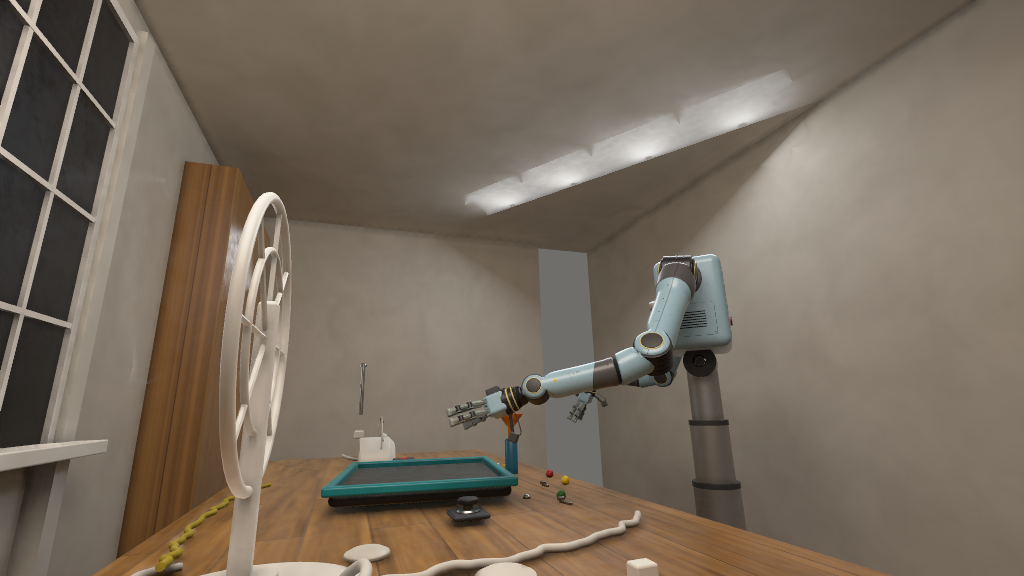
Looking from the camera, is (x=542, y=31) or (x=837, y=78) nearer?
(x=542, y=31)

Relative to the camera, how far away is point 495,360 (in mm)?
4001

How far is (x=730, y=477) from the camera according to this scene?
139.6 cm

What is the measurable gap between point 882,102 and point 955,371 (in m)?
1.228

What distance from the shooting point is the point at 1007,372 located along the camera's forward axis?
1.646 metres

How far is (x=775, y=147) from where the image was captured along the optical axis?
2629 millimetres

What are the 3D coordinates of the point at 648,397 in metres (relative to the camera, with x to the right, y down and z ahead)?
(1.081, 0.867, 3.592)

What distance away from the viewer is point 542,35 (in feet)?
6.294

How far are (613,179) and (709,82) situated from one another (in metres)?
1.012

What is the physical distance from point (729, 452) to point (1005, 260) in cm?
131.6

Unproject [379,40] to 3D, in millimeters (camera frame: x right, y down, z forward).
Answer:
(-562, -1049, 1923)

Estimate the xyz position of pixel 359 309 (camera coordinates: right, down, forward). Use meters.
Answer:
(-1.250, 0.176, 3.719)

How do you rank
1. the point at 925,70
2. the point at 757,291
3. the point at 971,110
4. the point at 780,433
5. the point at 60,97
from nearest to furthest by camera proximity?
the point at 60,97
the point at 971,110
the point at 925,70
the point at 780,433
the point at 757,291

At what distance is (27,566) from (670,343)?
1.851 m

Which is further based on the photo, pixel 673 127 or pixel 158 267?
pixel 673 127

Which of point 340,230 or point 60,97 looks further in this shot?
point 340,230

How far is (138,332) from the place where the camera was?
1.920m

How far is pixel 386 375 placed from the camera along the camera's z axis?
12.021ft

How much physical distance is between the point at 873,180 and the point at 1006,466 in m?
1.245

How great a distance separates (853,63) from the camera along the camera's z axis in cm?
212.5

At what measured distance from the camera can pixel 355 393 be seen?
11.660 ft

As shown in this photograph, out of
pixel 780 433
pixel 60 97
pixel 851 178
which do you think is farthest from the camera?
pixel 780 433

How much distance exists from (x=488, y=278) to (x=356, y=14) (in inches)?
102.57
